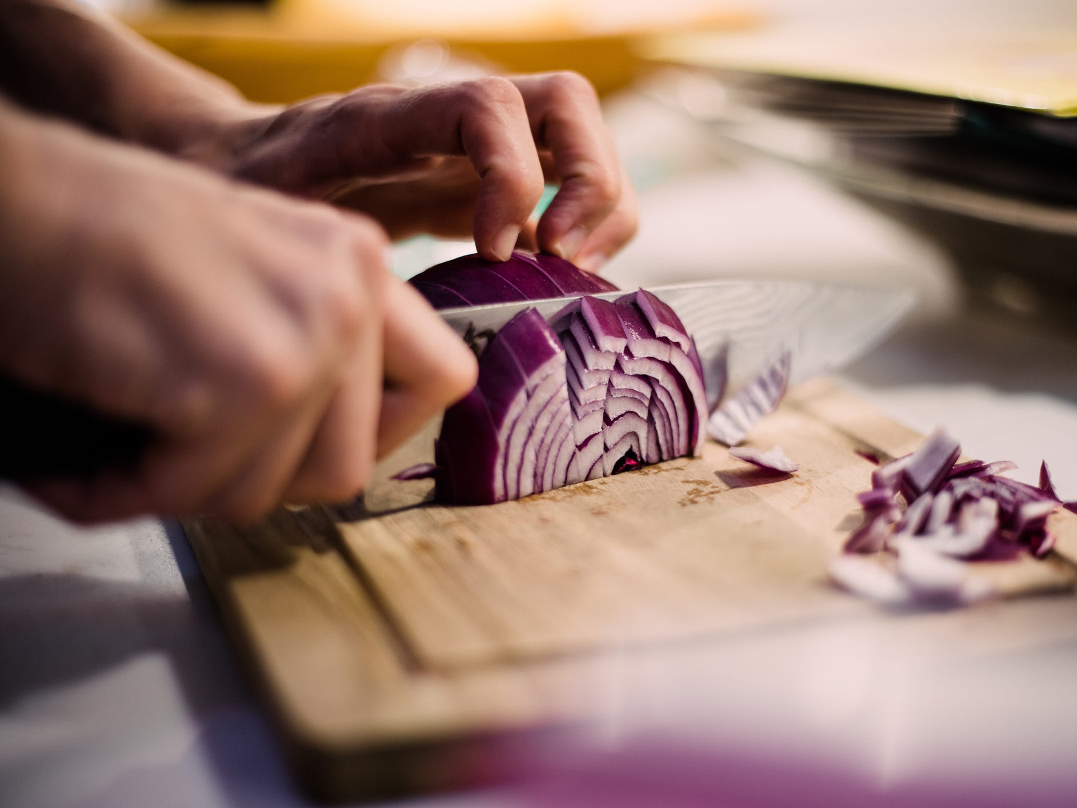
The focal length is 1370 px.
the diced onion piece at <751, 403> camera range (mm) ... 404
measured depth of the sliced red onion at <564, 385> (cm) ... 36
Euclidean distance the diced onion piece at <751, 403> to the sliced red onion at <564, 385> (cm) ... 7
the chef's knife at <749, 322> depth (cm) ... 41
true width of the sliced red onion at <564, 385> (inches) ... 3
